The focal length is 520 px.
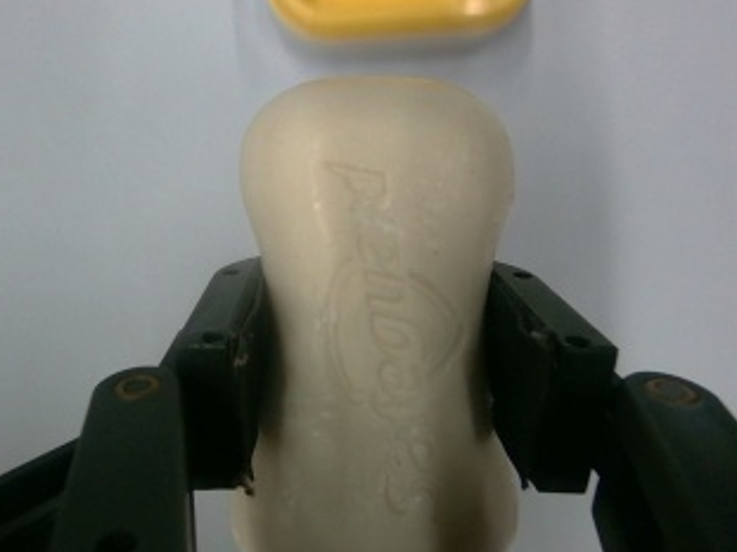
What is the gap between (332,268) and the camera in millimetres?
72

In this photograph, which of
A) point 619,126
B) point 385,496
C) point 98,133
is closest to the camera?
point 385,496

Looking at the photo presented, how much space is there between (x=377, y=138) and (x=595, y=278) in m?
0.182

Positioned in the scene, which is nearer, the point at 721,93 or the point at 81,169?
the point at 81,169

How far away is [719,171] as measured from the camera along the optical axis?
23.3cm

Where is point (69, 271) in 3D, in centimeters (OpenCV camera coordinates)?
(-12.0, -0.2, 19.6)

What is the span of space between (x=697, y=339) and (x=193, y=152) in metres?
0.230

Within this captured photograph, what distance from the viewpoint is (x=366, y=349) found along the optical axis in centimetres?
7.2

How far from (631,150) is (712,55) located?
51 mm

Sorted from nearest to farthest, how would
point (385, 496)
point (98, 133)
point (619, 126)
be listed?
point (385, 496)
point (98, 133)
point (619, 126)

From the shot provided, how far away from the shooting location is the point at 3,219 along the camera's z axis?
191 millimetres

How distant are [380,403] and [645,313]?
0.659 ft

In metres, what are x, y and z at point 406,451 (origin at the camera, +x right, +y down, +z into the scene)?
(0.005, 0.024, 0.071)

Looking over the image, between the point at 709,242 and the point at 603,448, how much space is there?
0.665 feet

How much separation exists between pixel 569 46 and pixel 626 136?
4.4 cm

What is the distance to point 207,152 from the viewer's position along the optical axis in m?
0.200

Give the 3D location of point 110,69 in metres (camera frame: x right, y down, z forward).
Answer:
(-0.101, -0.081, 0.192)

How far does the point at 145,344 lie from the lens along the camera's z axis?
203mm

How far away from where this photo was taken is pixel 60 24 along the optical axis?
0.616ft

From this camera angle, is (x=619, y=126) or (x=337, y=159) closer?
(x=337, y=159)

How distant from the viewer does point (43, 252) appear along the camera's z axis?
0.194 metres

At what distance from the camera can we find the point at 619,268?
231mm
